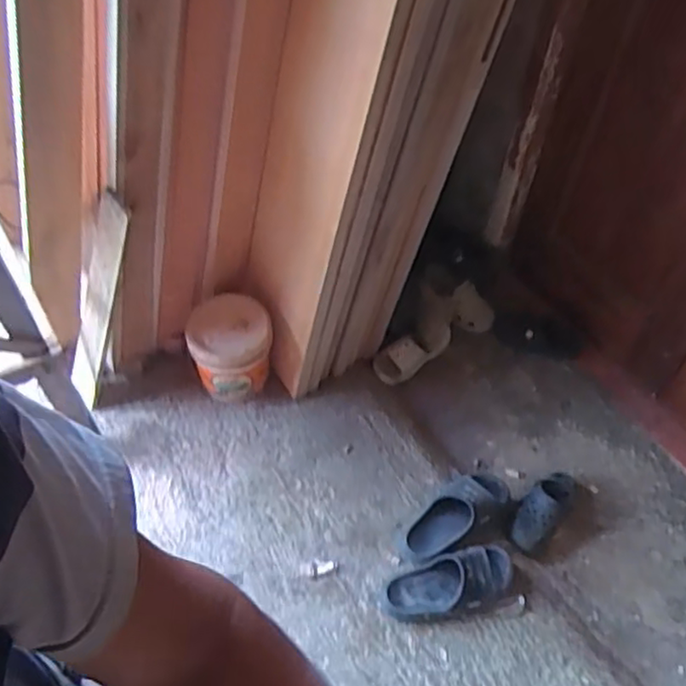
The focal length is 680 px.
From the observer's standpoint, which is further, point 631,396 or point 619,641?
point 631,396

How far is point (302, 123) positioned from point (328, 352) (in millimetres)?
552

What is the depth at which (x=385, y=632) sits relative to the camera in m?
1.350

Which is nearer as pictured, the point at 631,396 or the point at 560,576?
the point at 560,576

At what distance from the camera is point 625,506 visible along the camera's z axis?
5.213 ft

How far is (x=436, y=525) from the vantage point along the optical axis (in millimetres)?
1455

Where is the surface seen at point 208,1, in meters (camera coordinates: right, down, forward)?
(-0.289, -0.736, 1.463)

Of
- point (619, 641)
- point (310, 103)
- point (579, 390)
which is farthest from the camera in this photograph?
point (579, 390)

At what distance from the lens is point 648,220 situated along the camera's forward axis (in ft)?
5.441

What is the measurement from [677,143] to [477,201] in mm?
509

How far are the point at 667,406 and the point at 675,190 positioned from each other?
1.680 ft

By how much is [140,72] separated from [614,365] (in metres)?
1.294

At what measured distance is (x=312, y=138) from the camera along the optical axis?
158.6 cm

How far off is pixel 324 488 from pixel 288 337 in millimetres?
365

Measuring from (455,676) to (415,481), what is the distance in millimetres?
406

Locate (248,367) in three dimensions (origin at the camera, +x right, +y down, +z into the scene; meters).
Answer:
(-0.218, 0.056, 1.557)

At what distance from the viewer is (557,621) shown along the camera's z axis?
4.540ft

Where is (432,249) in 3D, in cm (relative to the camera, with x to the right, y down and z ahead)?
(25.5, -26.5, 192.7)

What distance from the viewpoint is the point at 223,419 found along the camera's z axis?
1.642 meters

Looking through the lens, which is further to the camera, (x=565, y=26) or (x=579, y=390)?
(x=579, y=390)

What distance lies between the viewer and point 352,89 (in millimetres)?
1472

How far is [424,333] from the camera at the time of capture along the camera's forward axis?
1.717 metres

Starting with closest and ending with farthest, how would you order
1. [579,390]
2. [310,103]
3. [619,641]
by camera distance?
[619,641] → [310,103] → [579,390]
